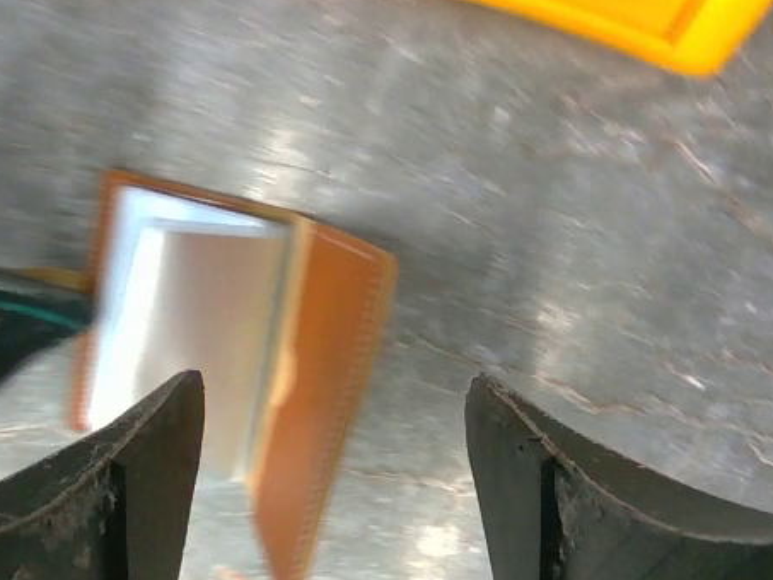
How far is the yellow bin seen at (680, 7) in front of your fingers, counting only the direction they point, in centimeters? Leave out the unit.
8.7

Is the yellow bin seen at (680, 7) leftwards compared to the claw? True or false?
False

